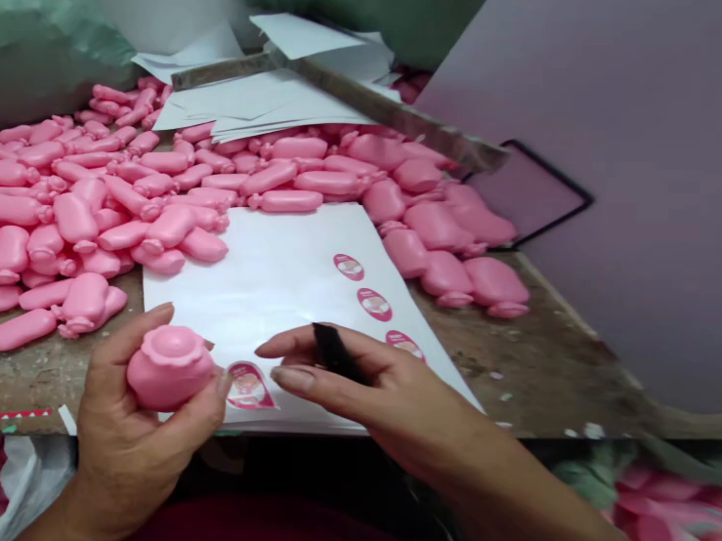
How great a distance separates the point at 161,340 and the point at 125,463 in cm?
8.1

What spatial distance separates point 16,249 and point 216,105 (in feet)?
1.659

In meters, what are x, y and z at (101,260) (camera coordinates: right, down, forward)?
(-0.242, -0.022, 0.255)

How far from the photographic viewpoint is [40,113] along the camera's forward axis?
0.409m

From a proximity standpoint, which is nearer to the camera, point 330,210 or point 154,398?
point 154,398

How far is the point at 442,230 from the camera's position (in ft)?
1.496

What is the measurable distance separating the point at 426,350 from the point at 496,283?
0.467 feet

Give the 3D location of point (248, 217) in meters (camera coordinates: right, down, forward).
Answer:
(-0.122, -0.095, 0.406)

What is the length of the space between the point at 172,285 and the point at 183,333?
214 millimetres

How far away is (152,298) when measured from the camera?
0.269 m

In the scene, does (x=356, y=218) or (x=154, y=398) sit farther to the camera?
(x=356, y=218)

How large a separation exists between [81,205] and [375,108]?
0.413 metres

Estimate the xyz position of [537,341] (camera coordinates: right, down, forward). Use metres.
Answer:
(0.144, 0.093, 0.431)

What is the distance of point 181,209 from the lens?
0.315 m

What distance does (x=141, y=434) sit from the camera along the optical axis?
0.356 feet

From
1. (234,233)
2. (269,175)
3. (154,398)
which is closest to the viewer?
(154,398)

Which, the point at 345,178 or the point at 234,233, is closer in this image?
the point at 234,233

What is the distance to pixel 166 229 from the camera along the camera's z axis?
0.292 metres

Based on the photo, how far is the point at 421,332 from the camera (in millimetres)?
357

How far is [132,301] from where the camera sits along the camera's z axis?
27.7 centimetres

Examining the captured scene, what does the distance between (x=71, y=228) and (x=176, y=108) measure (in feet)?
1.517

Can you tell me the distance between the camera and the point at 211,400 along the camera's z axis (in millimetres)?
138

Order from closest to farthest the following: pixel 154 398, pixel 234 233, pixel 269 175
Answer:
pixel 154 398 → pixel 234 233 → pixel 269 175
